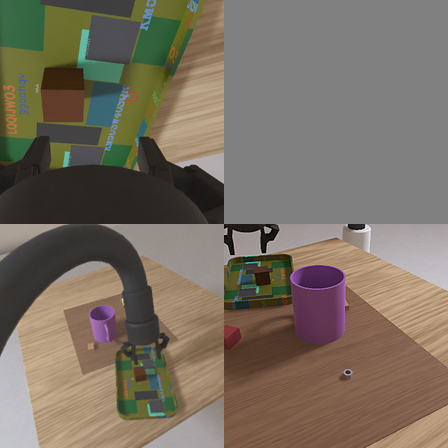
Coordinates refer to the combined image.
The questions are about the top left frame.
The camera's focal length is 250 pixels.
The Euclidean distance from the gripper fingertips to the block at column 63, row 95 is 4.9 cm.
